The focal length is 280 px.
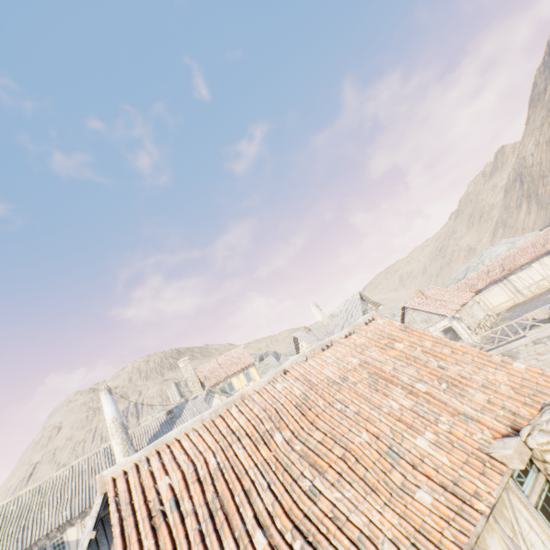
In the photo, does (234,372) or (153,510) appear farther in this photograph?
(234,372)

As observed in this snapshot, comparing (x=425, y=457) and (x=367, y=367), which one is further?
(x=367, y=367)

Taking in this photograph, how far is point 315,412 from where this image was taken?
5.61 metres

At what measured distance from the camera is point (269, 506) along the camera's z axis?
162 inches

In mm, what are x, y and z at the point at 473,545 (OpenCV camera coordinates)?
(2470, 3371, 3430)

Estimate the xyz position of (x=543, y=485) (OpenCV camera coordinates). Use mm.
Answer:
(4131, 3246, 4230)

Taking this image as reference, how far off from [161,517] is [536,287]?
1391 inches

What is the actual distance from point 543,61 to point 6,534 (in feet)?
423

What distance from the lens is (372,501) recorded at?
396 centimetres

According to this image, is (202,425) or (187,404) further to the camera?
(187,404)

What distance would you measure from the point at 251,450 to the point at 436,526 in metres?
2.90

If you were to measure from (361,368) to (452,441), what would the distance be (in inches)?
87.6

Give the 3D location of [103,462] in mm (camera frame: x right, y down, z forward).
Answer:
(-12021, 13165, 19281)

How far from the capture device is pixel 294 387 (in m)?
6.29

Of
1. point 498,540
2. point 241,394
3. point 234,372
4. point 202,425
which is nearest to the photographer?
point 498,540

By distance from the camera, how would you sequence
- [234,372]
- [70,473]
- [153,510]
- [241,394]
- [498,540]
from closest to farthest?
[498,540] < [153,510] < [241,394] < [70,473] < [234,372]

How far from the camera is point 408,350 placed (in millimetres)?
7020

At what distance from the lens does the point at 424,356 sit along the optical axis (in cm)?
671

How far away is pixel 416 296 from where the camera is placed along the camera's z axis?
93.7ft

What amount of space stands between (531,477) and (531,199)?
265 feet

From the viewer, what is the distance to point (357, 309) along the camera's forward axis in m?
31.4

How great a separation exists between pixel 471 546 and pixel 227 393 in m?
32.5

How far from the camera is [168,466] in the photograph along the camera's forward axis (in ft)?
16.2
